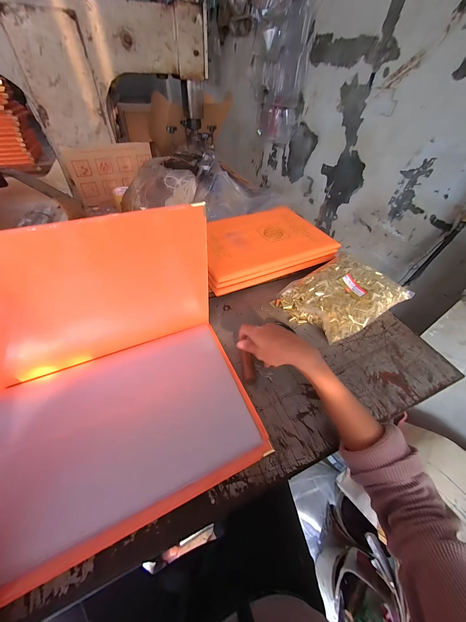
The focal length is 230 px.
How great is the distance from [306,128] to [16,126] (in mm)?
1338

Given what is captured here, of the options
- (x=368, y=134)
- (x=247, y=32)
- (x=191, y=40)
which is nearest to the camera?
(x=191, y=40)

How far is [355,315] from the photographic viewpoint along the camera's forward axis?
46.3cm

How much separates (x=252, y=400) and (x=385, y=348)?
279mm

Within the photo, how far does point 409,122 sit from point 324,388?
1042 millimetres

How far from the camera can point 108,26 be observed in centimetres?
53.9

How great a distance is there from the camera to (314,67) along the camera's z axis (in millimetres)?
1119

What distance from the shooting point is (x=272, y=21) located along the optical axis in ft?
3.61

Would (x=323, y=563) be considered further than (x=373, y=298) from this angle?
Yes

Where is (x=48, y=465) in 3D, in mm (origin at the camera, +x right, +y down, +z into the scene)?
(-228, 192, 284)

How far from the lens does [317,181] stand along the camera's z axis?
1.27m

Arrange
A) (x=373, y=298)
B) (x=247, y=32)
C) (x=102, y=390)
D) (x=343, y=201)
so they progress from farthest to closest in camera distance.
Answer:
(x=247, y=32)
(x=343, y=201)
(x=373, y=298)
(x=102, y=390)

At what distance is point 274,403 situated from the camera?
359mm

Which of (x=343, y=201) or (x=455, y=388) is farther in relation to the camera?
(x=343, y=201)

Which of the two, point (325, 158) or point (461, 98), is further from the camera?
point (325, 158)

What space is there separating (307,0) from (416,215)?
3.316 ft

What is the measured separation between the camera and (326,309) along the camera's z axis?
1.532 feet

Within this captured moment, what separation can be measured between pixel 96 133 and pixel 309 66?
1143mm

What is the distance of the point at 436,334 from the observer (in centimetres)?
67.4

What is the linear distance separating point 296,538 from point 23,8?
1.22m

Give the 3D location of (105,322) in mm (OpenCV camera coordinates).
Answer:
(-213, 19, 383)

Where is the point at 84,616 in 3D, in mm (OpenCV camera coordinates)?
(-239, 492, 369)

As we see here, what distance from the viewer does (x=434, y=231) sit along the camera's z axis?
0.80 m
